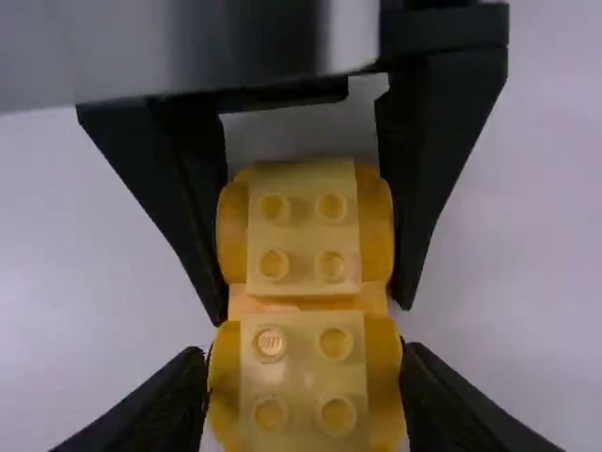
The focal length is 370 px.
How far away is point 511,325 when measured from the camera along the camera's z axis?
132 millimetres

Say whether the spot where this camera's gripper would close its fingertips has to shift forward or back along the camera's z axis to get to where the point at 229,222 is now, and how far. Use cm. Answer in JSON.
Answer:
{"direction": "forward", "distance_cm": 1.8}

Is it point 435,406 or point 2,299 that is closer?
point 435,406

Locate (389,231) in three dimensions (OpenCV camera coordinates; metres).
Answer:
(0.026, 0.000, 0.110)

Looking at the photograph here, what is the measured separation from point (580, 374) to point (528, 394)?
20 millimetres

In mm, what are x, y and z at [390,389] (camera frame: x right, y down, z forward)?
(24, 43, 101)

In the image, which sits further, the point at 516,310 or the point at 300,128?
the point at 300,128

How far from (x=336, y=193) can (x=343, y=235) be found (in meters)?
0.013

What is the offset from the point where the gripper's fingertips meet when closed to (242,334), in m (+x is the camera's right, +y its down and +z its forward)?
(-0.017, -0.007, 0.005)

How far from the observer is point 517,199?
0.145 m

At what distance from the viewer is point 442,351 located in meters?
0.131

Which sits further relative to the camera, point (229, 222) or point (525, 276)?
point (525, 276)

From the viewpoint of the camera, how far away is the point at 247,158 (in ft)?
0.525

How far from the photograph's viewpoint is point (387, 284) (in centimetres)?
12.0

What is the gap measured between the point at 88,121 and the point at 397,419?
11.1cm

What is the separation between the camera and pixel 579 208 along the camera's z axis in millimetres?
143

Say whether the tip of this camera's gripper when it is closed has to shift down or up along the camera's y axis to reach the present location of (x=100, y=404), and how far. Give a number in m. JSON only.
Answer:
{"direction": "down", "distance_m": 0.029}

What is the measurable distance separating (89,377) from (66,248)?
5.4cm

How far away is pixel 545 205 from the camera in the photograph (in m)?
0.144

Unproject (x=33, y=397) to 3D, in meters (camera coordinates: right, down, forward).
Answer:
(-0.101, 0.063, 0.137)

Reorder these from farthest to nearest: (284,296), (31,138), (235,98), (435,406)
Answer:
1. (31,138)
2. (235,98)
3. (284,296)
4. (435,406)

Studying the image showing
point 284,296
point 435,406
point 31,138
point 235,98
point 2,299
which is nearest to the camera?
point 435,406

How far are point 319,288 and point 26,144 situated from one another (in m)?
0.160

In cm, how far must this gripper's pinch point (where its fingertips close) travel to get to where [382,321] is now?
2.9

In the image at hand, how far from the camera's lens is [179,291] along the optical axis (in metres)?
0.145

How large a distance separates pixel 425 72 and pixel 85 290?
0.145 m

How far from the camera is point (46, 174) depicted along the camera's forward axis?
165 mm
